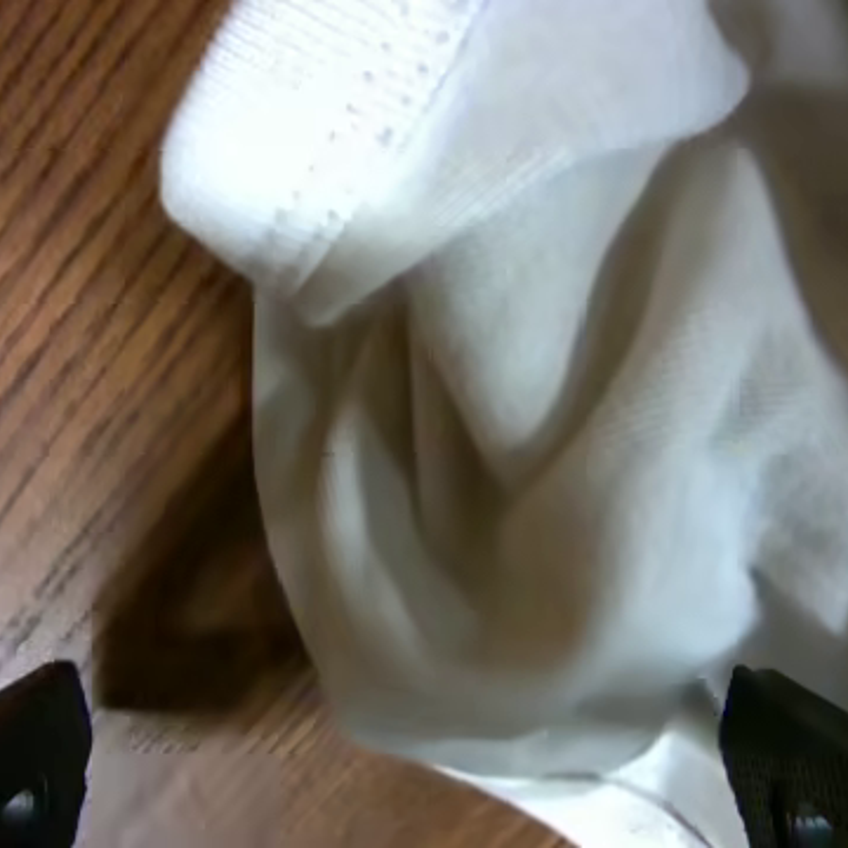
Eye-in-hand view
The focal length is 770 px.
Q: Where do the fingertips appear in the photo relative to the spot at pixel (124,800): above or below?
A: above
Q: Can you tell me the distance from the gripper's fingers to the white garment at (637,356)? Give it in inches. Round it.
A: approx. 2 inches
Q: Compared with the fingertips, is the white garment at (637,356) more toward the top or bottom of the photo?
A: top
